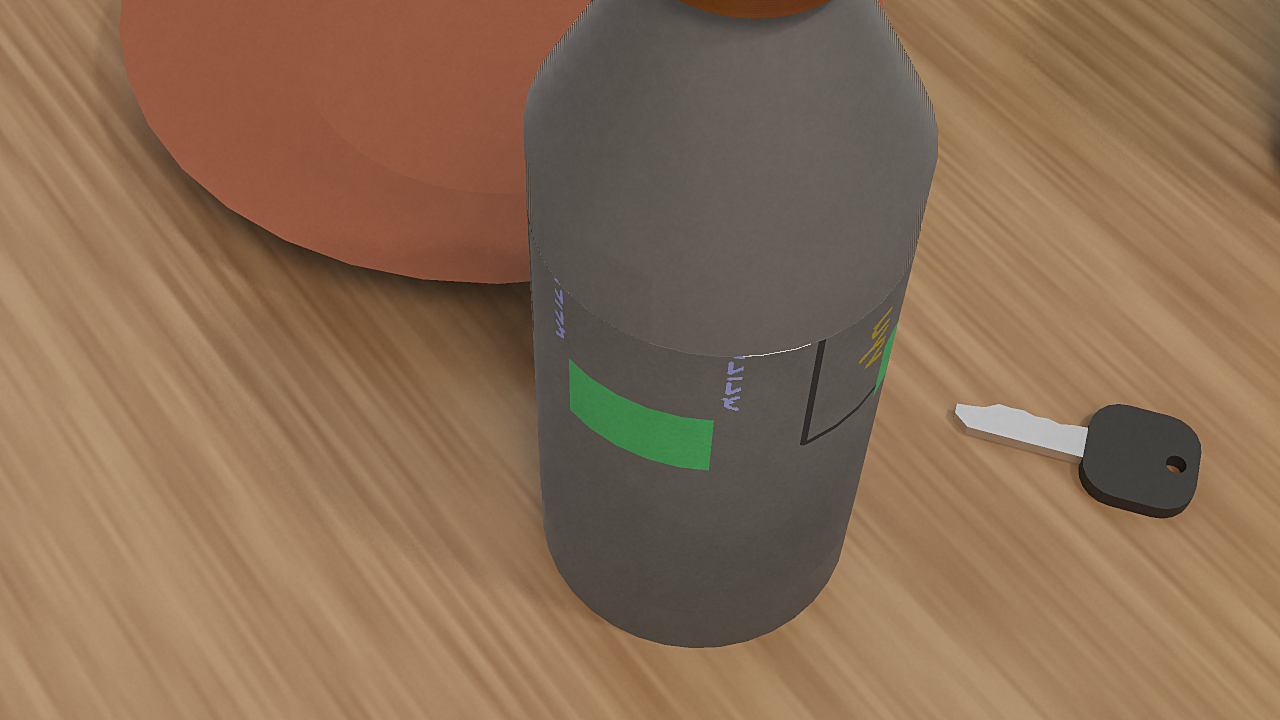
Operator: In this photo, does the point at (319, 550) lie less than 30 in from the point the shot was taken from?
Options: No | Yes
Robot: Yes
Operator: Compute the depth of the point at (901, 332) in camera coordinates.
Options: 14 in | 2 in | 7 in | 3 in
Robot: 14 in
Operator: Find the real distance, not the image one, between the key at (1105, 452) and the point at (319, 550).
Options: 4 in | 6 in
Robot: 6 in
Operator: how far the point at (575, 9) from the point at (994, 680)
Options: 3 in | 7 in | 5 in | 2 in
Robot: 7 in
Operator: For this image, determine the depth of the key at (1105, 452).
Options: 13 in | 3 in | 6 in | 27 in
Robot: 13 in
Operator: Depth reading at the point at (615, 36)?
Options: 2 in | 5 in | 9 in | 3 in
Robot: 9 in
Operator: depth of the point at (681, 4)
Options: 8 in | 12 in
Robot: 8 in
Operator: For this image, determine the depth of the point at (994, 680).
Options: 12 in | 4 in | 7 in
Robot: 12 in
